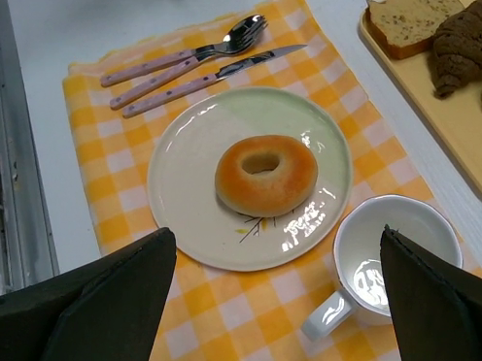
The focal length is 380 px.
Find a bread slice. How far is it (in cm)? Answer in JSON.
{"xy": [404, 22], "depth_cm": 44.7}
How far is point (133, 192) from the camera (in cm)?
39.0
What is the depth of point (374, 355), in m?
0.318
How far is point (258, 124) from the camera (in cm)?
42.0
